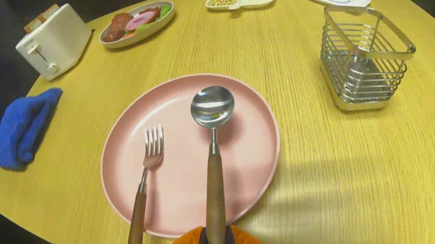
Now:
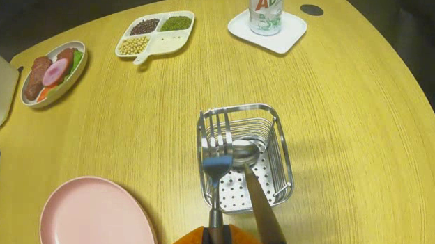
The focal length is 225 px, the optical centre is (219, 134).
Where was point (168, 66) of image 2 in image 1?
[259, 15]
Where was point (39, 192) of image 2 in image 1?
[109, 113]
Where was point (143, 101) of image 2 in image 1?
[244, 34]
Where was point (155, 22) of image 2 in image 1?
out of view
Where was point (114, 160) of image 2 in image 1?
[218, 73]
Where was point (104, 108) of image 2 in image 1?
[201, 40]
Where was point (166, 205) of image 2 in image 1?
[281, 106]
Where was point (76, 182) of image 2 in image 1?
[173, 86]
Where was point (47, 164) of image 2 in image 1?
[128, 86]
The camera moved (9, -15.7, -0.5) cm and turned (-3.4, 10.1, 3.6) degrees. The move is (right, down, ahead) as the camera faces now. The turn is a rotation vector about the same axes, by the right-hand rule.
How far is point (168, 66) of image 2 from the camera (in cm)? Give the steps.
Match in image 1: (259, 15)
Lens distortion: too large to triangulate
Depth by eye ~ 37.8 cm
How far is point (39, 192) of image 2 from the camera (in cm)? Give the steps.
Match in image 1: (109, 113)
Lens distortion: too large to triangulate
Depth by eye ~ 27.8 cm
